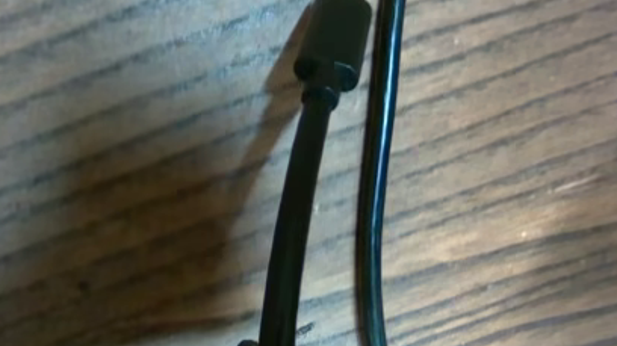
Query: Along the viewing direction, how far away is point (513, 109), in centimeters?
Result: Its depth is about 12.2 cm.
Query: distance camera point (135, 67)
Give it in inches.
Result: Point (135, 67) sits about 3.9 in away.
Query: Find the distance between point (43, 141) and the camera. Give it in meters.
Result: 0.096 m, roughly.
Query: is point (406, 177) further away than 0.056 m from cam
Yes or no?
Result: Yes.
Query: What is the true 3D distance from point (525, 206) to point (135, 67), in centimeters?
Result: ~9.8 cm
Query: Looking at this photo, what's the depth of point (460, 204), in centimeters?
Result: That's 12.1 cm.
